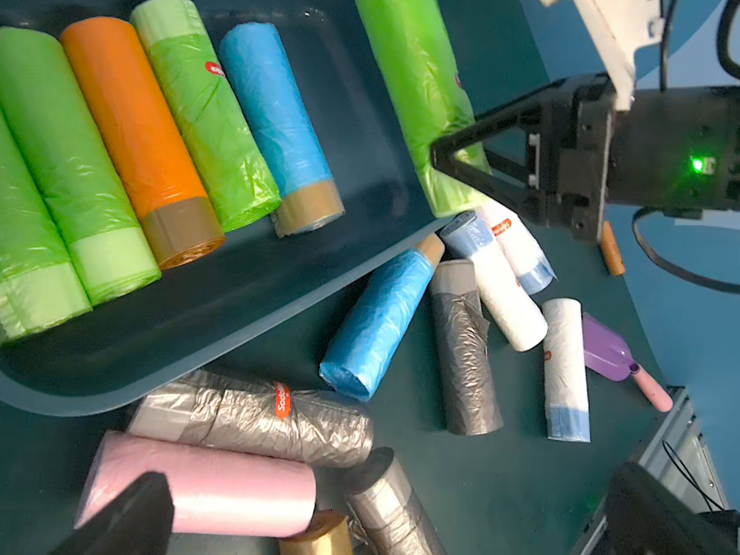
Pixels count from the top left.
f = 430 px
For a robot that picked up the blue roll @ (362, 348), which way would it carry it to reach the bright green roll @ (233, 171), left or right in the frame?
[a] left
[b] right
a
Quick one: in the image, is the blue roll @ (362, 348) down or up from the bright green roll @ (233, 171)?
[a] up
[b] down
b
